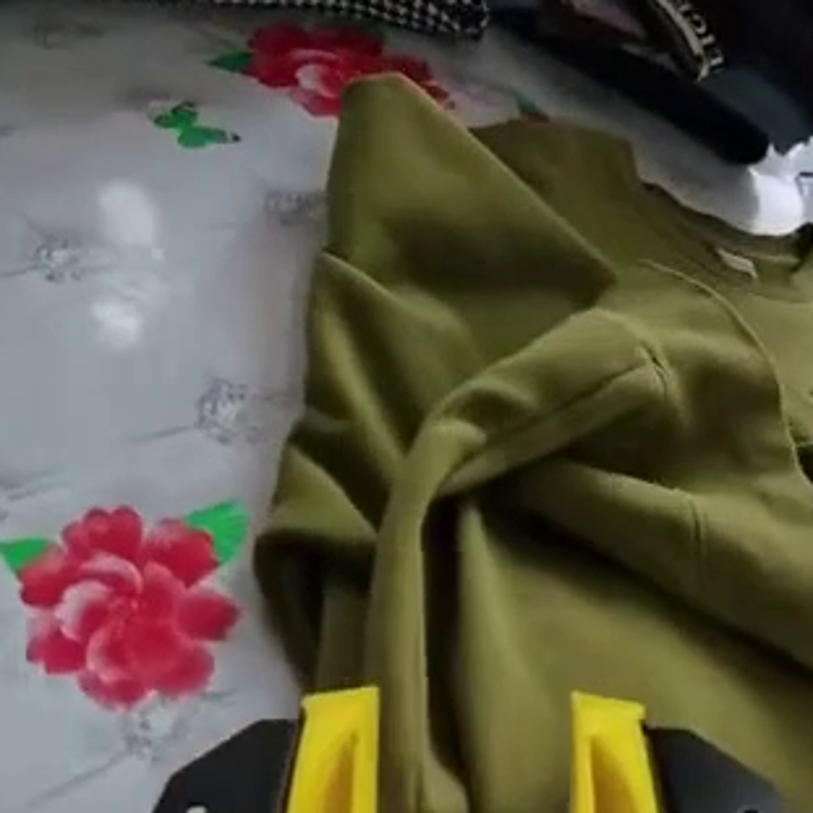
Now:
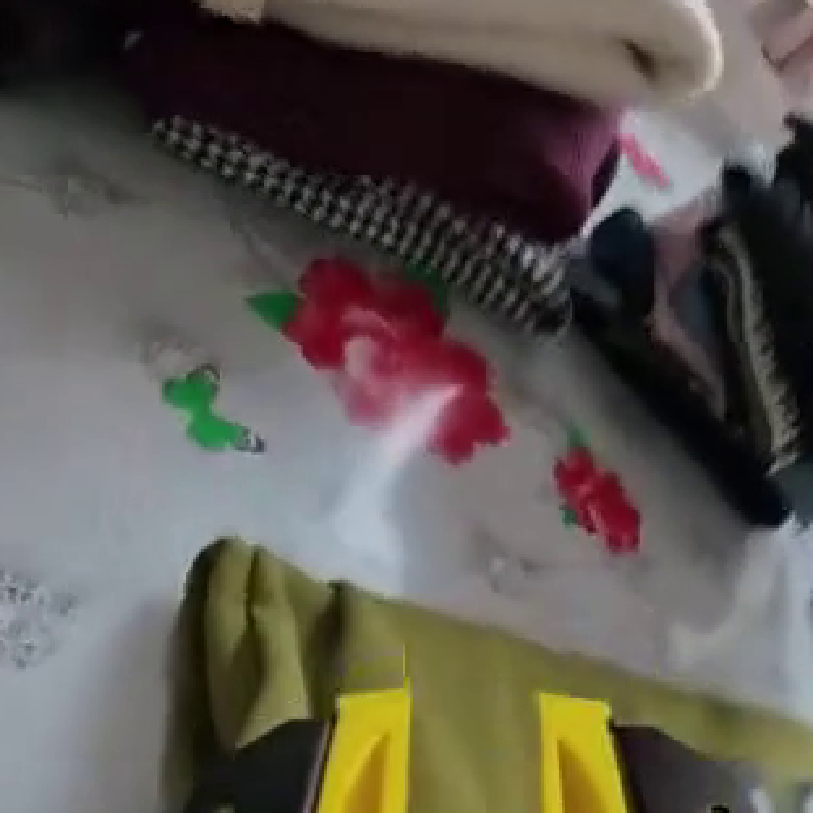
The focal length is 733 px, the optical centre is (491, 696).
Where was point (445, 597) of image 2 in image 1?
hidden
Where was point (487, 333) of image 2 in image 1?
[422, 45]
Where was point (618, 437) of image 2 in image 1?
[572, 103]
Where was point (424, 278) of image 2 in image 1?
[355, 21]
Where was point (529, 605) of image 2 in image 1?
hidden
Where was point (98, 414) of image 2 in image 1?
[110, 144]
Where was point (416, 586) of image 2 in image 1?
hidden
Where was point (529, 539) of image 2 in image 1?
hidden
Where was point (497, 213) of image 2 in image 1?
out of view
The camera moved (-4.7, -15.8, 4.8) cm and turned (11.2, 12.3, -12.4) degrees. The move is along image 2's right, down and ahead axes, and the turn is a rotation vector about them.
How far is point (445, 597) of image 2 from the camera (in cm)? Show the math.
In image 1: hidden, so can't triangulate
Depth by eye ≈ 33.0 cm
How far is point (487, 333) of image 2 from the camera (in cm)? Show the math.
In image 1: (422, 45)
Lens distortion: too large to triangulate
Depth by eye ≈ 42.2 cm
